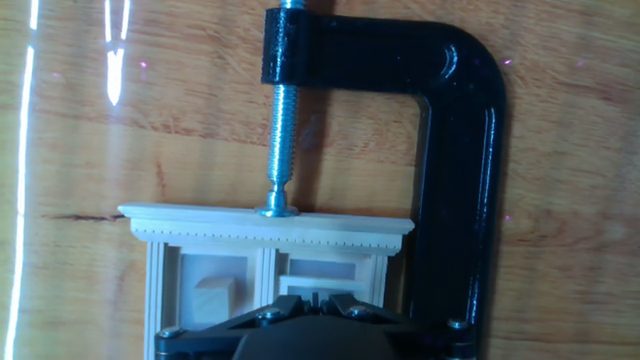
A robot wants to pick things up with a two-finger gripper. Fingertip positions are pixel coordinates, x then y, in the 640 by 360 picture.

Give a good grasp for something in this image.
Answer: [[274, 235], [280, 187]]

